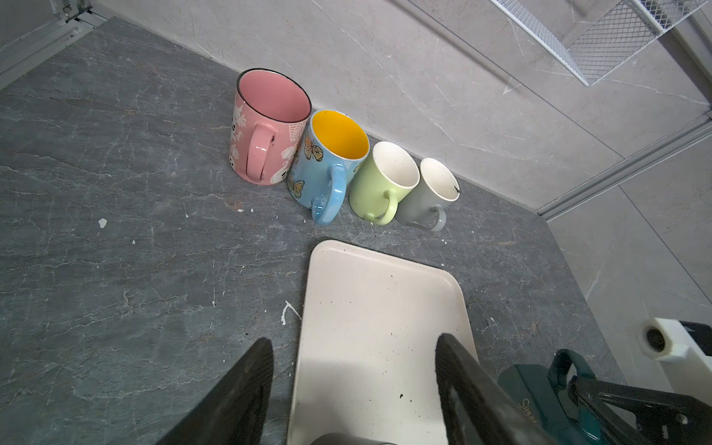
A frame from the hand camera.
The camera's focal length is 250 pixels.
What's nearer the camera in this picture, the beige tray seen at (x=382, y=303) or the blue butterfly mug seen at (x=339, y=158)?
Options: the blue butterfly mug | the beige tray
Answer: the blue butterfly mug
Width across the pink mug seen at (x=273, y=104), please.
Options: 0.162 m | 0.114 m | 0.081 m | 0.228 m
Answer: 0.081 m
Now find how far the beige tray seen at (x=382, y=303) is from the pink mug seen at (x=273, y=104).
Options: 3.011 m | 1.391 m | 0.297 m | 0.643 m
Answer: 0.297 m
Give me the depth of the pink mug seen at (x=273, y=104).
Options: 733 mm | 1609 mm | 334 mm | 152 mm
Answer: 334 mm
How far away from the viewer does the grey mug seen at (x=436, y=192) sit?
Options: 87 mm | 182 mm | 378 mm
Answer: 378 mm
